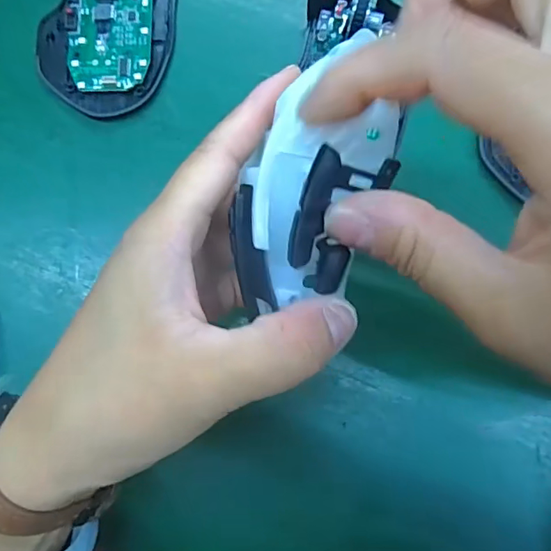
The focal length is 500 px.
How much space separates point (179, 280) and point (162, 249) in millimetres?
11

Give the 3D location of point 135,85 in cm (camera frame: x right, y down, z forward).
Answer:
(-7.7, -10.4, 26.7)

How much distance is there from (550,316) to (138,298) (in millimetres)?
108

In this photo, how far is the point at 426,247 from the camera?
13.4cm

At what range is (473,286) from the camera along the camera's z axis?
12.8 centimetres

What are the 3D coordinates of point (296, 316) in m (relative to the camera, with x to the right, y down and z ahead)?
(0.006, 0.012, 0.144)

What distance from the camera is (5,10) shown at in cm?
27.8

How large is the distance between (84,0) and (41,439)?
24.2cm

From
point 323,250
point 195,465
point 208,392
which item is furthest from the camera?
point 195,465

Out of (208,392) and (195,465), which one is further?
(195,465)

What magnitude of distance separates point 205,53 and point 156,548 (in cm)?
26.7

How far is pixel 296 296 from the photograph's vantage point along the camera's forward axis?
0.520 ft

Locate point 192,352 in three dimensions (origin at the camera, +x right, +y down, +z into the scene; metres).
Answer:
(-0.023, 0.022, 0.137)

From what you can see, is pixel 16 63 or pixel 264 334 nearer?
pixel 264 334

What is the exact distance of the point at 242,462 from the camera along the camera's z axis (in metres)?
0.258

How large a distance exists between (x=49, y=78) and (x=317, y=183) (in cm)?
20.8

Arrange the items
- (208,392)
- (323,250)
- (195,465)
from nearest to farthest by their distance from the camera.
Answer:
(208,392) → (323,250) → (195,465)

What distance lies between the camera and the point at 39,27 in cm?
27.5

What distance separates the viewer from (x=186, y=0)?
0.284m

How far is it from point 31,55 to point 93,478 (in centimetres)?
24.1

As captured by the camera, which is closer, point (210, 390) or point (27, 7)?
point (210, 390)

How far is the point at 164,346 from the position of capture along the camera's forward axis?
0.139 metres

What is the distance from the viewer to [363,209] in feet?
0.456
